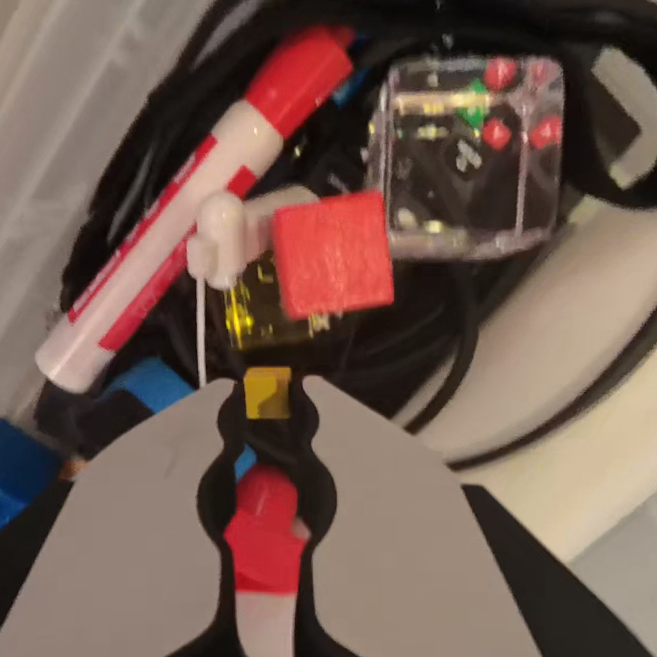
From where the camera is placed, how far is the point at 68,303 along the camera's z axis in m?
0.17

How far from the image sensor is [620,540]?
189 mm

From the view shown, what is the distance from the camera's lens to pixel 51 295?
0.597 feet

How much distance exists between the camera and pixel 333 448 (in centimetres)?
10.1

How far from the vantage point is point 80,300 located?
0.537ft

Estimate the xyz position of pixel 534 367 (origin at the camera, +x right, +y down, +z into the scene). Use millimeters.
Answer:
(55, 14, 169)

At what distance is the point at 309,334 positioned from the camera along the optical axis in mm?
176

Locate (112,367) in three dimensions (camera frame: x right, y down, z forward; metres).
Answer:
(-0.074, 0.016, 0.189)

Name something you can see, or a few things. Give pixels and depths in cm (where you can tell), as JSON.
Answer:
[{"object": "clear plastic bin", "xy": [55, 51]}, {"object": "red cube", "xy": [332, 266], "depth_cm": 14.1}, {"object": "small yellow block", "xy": [267, 392], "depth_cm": 13.4}, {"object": "red-and-white marker", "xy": [190, 216], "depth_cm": 15.8}]

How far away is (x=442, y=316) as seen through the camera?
0.19 metres

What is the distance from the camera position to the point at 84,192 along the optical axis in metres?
0.16
